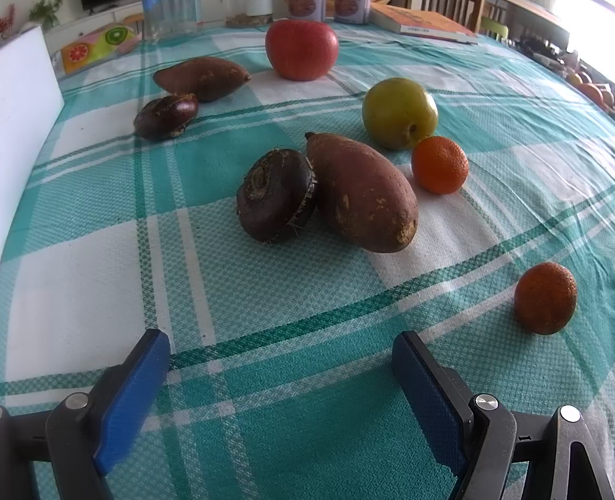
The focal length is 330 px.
Q: Give me the range from the camera to the red apple near <301, 49>. A rough figure will do. Don't use digits.
A: twenty-four centimetres
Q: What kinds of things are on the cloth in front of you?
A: Fruits, root vegetables, a book and containers
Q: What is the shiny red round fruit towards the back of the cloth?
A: Apple
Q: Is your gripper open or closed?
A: Open, holding nothing
Q: Camera distance of the green-yellow fruit near <400, 113>? A rough figure will do. Don't use digits.
A: eighteen centimetres
